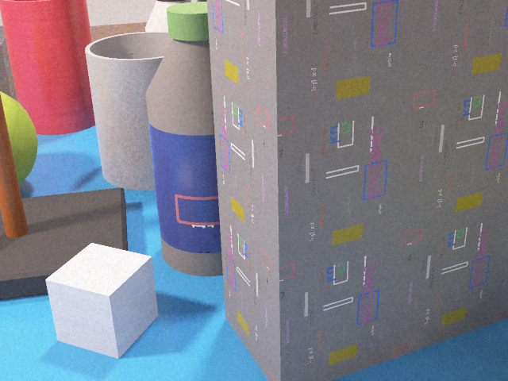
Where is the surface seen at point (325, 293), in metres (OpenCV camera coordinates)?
(0.029, 0.042, 0.271)

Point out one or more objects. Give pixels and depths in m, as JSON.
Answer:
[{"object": "mug", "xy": [50, 62], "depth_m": 0.544}]

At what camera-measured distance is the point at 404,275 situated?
28.7 cm

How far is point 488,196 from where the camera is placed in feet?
0.948

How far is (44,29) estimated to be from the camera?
1.746 feet

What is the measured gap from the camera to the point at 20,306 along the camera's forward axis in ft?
1.151

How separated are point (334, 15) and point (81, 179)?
0.311m

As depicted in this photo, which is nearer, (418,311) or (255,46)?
(255,46)

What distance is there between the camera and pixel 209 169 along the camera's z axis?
1.124 ft

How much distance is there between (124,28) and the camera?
4685 mm

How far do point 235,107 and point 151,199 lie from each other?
0.208m

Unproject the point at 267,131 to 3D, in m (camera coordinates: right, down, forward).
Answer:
(0.005, -0.021, 0.239)

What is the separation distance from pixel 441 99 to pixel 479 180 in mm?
46

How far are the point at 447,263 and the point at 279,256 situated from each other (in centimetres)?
8.6

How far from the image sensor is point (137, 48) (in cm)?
50.0

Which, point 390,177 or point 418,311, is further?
point 418,311

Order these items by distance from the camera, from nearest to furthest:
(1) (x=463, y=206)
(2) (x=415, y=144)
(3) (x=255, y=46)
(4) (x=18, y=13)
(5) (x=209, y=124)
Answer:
(3) (x=255, y=46) < (2) (x=415, y=144) < (1) (x=463, y=206) < (5) (x=209, y=124) < (4) (x=18, y=13)

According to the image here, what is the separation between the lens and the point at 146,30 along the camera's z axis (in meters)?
0.556
